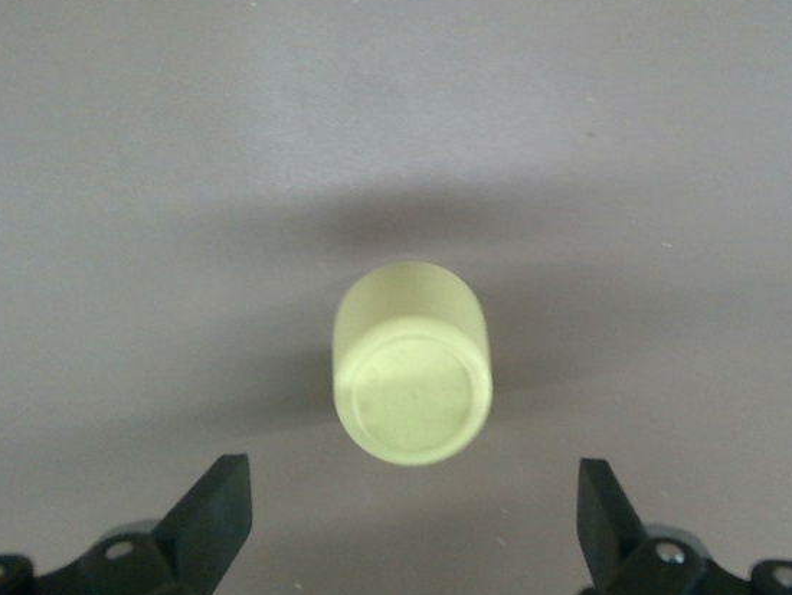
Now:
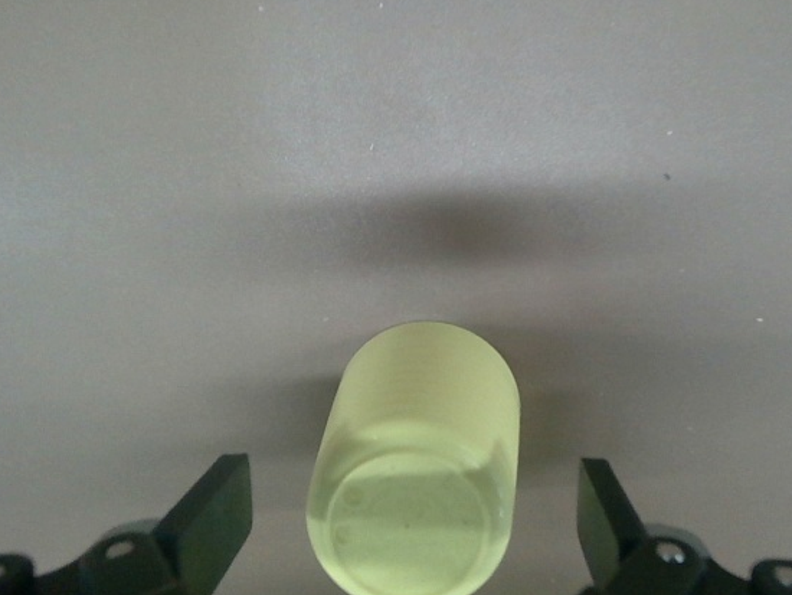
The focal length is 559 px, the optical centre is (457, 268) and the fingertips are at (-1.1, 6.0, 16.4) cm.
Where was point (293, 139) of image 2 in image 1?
[285, 114]
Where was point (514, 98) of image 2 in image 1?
[468, 75]
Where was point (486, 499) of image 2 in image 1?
[471, 367]
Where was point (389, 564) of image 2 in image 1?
[403, 424]
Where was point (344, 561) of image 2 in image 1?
[369, 426]
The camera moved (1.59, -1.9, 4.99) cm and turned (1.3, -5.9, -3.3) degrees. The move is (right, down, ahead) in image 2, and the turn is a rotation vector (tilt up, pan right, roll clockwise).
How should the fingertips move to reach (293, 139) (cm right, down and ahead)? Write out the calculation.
Same point in image 1: (285, 114)
Lens distortion: small
With the camera's turn undone = (285, 114) rotated by (-1.3, 5.9, 3.3) degrees = (355, 123)
Parallax in x = 355 - 293 = 62 px
Pixels from centre = 355 - 457 = -102 px
Depth = (focal length × move right - pixels from centre × move ahead) / parallax = (559 × 1.59 - (-102) × 4.99) / 62 = (888.81 - (-508.98)) / 62 = 1397.79 / 62 = 22.5 cm
Right of the camera = (x - centre x) × depth / focal length = (293 - 457) × 22.5 / 559 = -6.6 cm
Down from the camera = (y - centre y) × depth / focal length = (139 - 268) × 22.5 / 559 = -5.2 cm
From the fingertips = (right, down, depth) - fingertips = (-6.6, -5.2, 22.5) - (-1.1, 6.0, 16.4) = (-5.5, -11.2, 6.1) cm
Between the fingers? no
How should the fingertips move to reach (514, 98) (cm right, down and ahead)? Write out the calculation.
Same point in image 1: (468, 75)
Lens distortion: small
With the camera's turn undone = (468, 75) rotated by (-1.3, 5.9, 3.3) degrees = (536, 90)
Parallax in x = 536 - 514 = 22 px
Pixels from centre = 536 - 457 = 79 px
Depth = (focal length × move right - pixels from centre × move ahead) / parallax = (559 × 1.59 - 79 × 4.99) / 22 = (888.81 - 394.21) / 22 = 494.6 / 22 = 22.5 cm
Right of the camera = (x - centre x) × depth / focal length = (514 - 457) × 22.5 / 559 = 2.3 cm
Down from the camera = (y - centre y) × depth / focal length = (98 - 268) × 22.5 / 559 = -6.8 cm
From the fingertips = (right, down, depth) - fingertips = (2.3, -6.8, 22.5) - (-1.1, 6.0, 16.4) = (3.4, -12.8, 6.1) cm
Between the fingers? no
